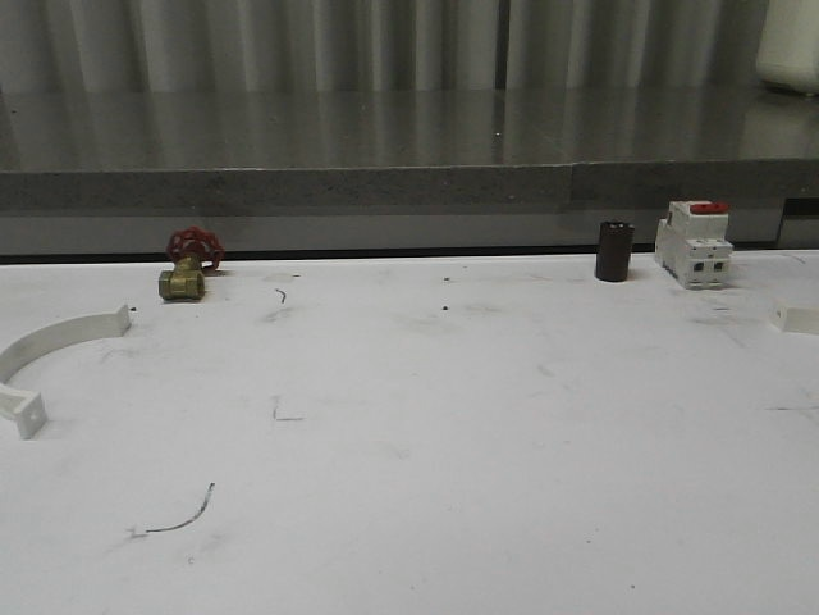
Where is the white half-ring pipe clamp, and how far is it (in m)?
(30, 413), 0.386 m
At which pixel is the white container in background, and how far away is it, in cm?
(787, 51), 101.4 cm
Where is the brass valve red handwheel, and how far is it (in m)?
(190, 246), 0.602 m
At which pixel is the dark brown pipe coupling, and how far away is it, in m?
(614, 251), 0.577 m
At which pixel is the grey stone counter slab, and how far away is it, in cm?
(64, 151), 128.8 cm
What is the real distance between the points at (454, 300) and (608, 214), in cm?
20.6
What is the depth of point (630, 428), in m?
0.39
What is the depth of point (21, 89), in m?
1.22
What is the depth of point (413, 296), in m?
0.58
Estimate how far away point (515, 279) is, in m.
0.61
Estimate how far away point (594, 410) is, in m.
0.41
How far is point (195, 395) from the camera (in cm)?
43.1
